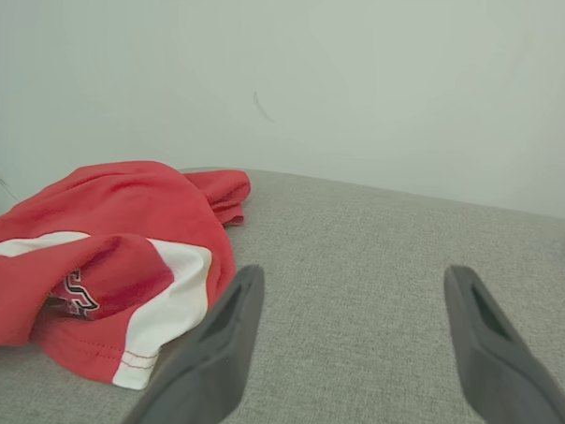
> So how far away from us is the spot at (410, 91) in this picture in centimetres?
about 53.2 centimetres
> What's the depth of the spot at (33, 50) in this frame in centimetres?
about 65.6 centimetres
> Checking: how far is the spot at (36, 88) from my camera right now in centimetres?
about 67.9 centimetres
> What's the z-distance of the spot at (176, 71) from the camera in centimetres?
about 61.1 centimetres
